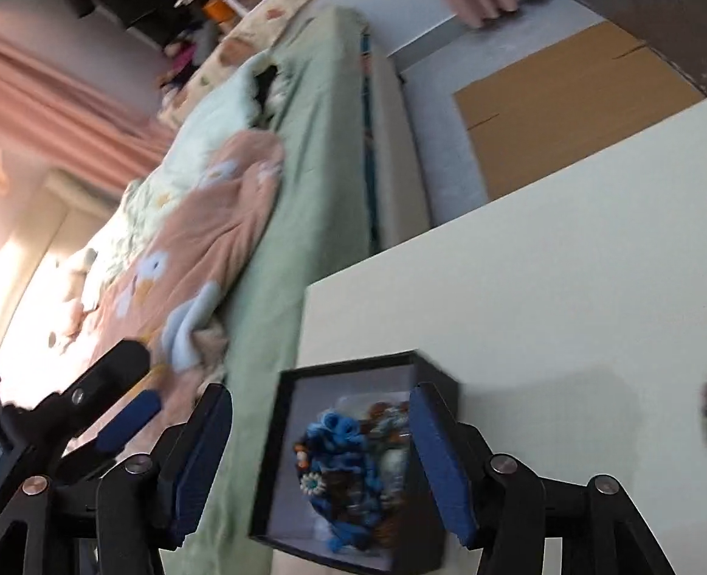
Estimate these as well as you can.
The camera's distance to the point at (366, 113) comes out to 81.6 centimeters.
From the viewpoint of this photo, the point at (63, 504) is 5.4 centimeters away.
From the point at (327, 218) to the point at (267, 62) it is 69.0 centimeters.
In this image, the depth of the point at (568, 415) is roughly 16.2 centimeters.
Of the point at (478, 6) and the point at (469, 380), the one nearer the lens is the point at (469, 380).
